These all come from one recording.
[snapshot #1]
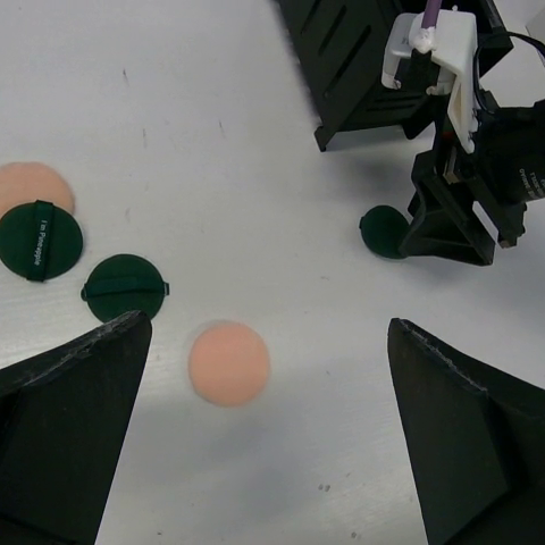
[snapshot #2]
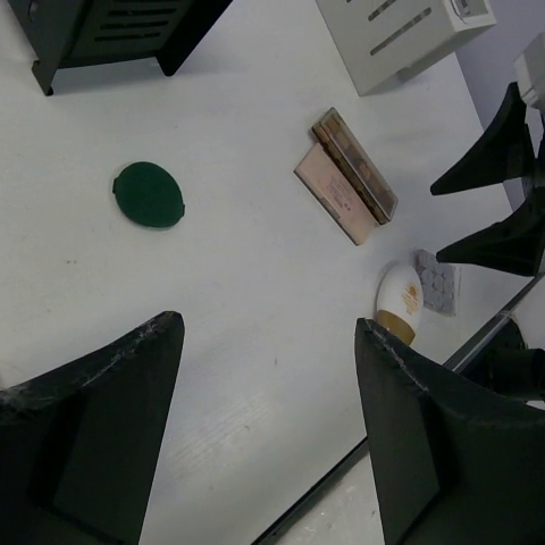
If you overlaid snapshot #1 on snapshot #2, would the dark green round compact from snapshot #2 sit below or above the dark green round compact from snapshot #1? above
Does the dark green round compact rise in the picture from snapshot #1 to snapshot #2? yes
